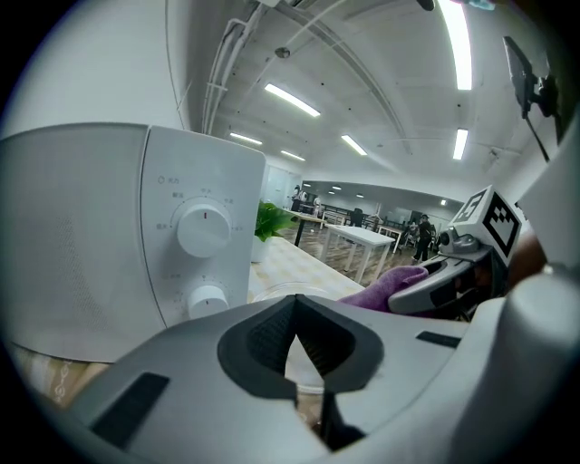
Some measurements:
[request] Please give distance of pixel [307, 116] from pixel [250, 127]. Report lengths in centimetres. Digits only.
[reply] 227
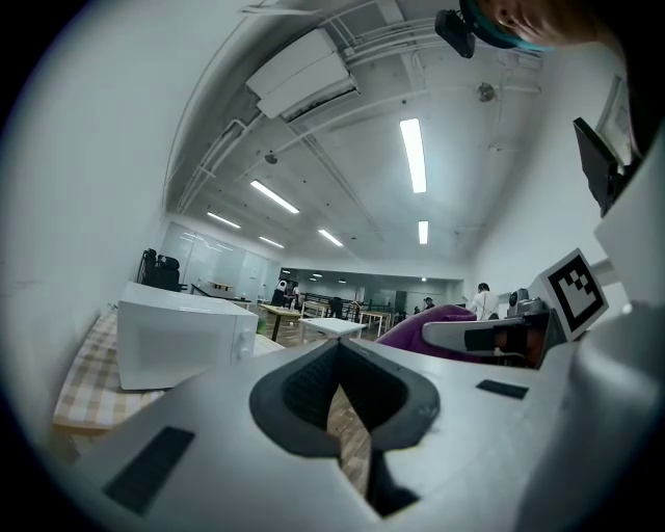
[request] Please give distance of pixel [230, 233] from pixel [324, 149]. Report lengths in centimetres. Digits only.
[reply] 493
